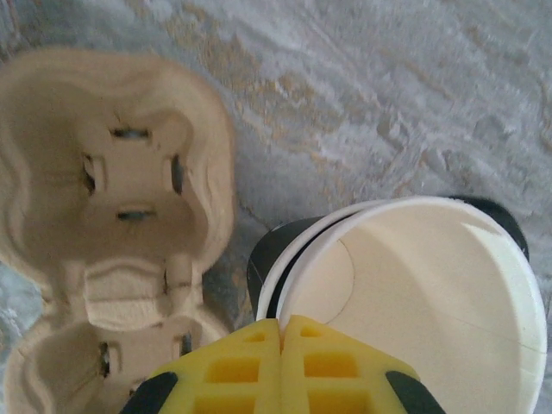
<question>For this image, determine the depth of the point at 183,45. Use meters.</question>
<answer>Approximately 0.198 m</answer>
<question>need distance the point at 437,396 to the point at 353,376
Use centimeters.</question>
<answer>Approximately 7.8 cm</answer>
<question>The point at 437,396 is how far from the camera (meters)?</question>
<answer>Approximately 0.122 m</answer>
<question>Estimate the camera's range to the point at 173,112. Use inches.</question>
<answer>Approximately 6.8 in</answer>
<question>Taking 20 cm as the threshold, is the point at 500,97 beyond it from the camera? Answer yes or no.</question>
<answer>Yes</answer>
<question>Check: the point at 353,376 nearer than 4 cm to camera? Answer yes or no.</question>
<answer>No</answer>
